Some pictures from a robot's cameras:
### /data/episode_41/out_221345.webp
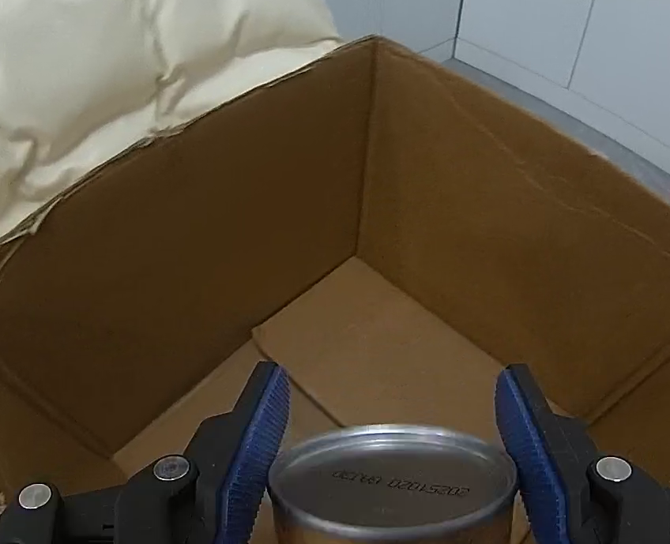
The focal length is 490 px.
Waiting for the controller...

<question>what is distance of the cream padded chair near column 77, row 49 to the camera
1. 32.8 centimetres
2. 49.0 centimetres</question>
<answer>1. 32.8 centimetres</answer>
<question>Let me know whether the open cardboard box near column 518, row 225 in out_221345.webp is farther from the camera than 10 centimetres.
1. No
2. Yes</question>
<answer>2. Yes</answer>
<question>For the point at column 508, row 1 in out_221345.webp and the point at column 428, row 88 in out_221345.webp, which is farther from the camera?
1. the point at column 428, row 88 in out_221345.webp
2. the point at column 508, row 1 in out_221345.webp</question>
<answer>2. the point at column 508, row 1 in out_221345.webp</answer>
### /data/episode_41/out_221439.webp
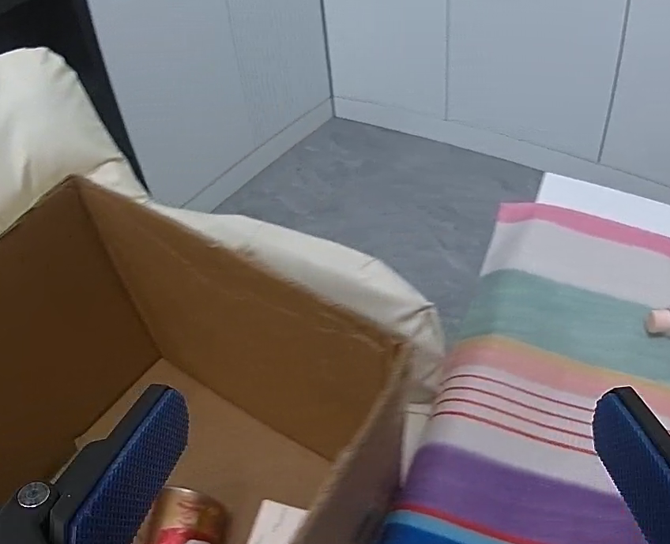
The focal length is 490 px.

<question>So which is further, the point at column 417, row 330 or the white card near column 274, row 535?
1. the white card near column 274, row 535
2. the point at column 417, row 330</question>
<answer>2. the point at column 417, row 330</answer>
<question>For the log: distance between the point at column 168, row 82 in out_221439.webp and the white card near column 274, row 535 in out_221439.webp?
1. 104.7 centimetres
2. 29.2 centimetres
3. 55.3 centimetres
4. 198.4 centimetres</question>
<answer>1. 104.7 centimetres</answer>
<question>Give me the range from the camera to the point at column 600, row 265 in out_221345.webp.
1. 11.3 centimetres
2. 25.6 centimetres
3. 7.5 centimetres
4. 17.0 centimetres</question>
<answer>2. 25.6 centimetres</answer>
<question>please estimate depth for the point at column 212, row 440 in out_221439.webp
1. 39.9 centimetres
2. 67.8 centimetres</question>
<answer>1. 39.9 centimetres</answer>
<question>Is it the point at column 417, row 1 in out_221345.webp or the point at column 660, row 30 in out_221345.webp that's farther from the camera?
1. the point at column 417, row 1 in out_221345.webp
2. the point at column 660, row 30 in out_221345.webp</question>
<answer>1. the point at column 417, row 1 in out_221345.webp</answer>
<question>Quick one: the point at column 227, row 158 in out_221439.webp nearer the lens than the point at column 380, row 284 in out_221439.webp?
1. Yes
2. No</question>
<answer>2. No</answer>
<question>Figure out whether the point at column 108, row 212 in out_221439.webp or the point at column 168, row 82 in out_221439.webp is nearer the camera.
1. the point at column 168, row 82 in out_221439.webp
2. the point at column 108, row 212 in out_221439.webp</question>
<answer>2. the point at column 108, row 212 in out_221439.webp</answer>
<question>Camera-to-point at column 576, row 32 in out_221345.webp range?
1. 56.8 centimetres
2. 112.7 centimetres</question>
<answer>2. 112.7 centimetres</answer>
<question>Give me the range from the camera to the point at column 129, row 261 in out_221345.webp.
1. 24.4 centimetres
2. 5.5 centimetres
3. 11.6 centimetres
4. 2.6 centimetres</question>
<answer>1. 24.4 centimetres</answer>
